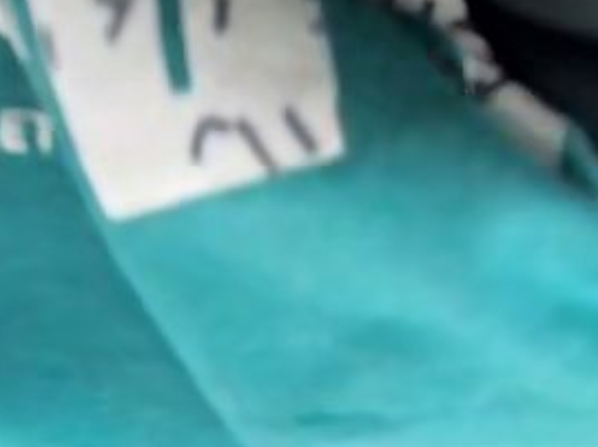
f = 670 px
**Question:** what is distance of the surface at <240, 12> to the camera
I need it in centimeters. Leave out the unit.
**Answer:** 6.6

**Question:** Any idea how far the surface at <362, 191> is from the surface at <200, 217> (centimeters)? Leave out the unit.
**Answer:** 1.6

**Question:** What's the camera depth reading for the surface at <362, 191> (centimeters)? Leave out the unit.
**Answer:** 6.4

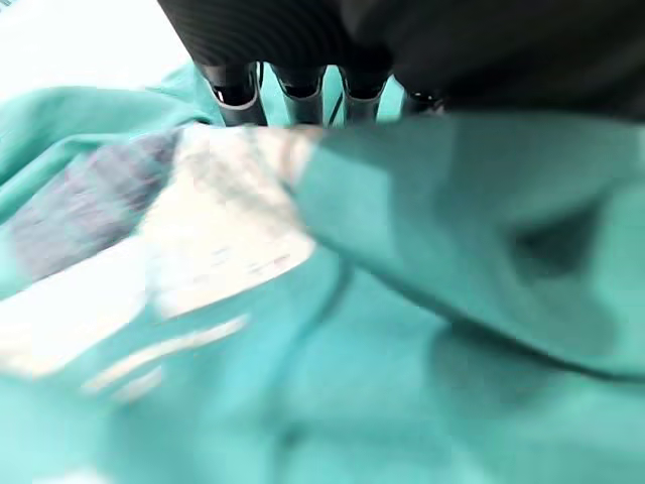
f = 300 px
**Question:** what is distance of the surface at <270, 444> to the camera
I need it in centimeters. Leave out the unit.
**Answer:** 10.2

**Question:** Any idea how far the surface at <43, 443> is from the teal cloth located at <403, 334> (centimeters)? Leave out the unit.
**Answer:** 12.7

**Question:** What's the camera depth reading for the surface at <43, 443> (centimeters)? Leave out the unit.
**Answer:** 10.1

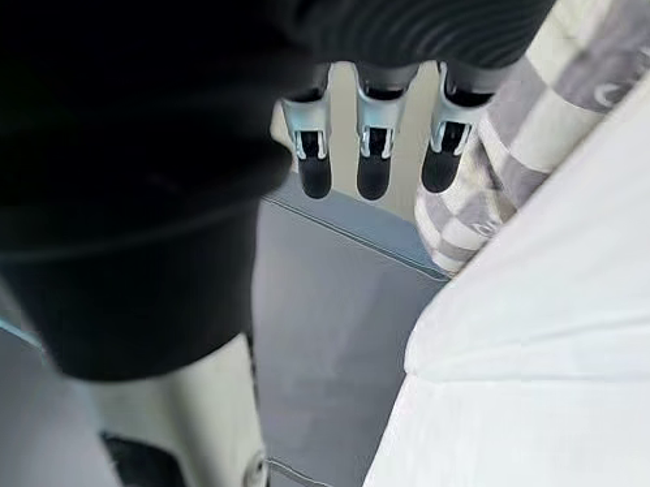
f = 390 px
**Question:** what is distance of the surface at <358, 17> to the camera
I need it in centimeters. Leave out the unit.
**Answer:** 7.1

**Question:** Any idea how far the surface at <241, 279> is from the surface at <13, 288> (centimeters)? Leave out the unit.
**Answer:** 2.9

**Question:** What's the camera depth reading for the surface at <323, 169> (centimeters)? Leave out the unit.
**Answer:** 18.2

